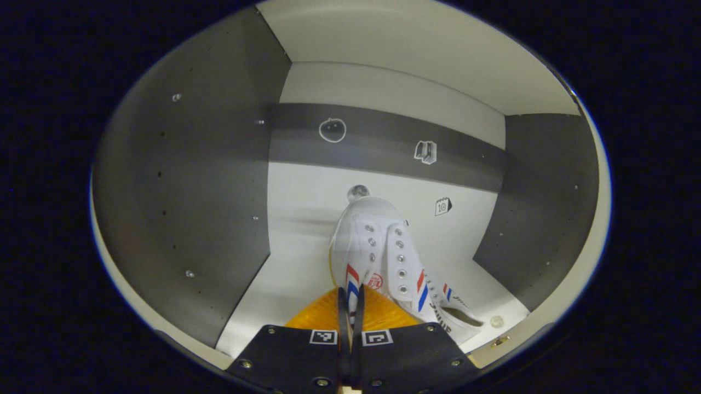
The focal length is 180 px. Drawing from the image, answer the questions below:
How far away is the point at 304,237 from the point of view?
329 mm

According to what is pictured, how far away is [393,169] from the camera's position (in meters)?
0.296

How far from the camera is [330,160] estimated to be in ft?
0.930

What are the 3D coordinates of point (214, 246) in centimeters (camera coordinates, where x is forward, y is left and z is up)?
(14.4, 15.1, -6.0)

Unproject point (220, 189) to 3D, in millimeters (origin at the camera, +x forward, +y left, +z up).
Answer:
(156, 144, 12)

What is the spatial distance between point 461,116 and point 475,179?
0.514 feet

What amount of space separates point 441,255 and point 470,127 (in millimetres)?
346

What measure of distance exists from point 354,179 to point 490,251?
1.303ft

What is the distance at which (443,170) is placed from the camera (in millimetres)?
302

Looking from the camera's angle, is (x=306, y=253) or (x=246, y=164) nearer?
(x=246, y=164)

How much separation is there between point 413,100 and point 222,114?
0.297m

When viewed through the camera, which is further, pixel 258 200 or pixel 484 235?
pixel 484 235

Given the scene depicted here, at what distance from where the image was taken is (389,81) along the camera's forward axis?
9.49 inches

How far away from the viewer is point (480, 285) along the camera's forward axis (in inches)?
10.30

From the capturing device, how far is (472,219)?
34.4 cm

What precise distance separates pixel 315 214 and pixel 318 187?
57 millimetres

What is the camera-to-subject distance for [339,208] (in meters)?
0.313

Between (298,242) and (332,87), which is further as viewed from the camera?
(298,242)

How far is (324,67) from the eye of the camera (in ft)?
0.737

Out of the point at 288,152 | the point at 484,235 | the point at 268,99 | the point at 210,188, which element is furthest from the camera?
the point at 484,235

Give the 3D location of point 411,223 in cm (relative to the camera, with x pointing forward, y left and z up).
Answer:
(33.5, -12.3, -5.6)

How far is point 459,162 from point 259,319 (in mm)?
467

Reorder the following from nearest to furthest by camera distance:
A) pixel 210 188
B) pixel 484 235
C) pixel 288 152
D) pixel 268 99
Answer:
pixel 210 188, pixel 268 99, pixel 288 152, pixel 484 235
